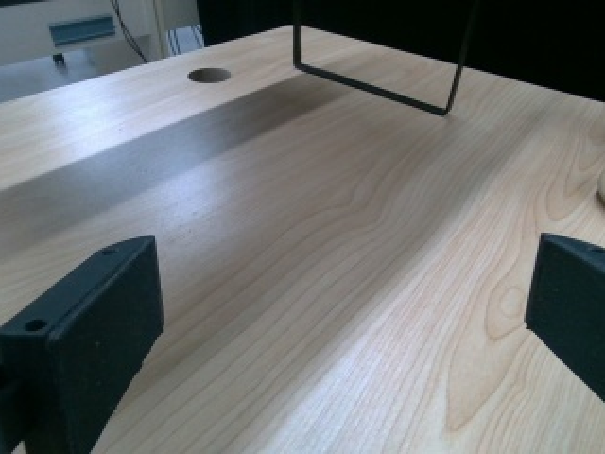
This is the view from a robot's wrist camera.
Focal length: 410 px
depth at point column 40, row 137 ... 311 mm
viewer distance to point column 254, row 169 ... 287 mm
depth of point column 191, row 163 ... 290 mm
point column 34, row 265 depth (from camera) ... 207 mm
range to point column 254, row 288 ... 200 mm
